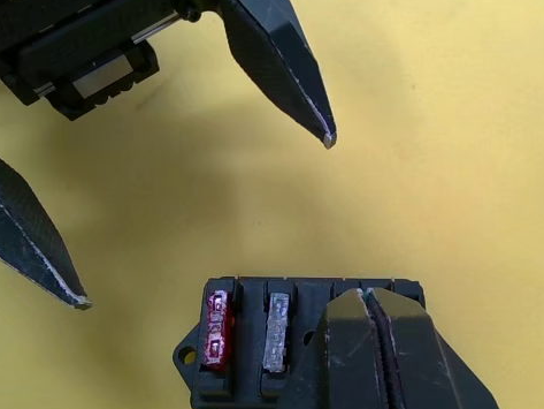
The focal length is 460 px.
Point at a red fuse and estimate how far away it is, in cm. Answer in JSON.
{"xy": [217, 345], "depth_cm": 12.1}
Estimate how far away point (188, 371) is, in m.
0.127
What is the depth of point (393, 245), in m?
0.157
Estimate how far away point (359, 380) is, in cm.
6.5
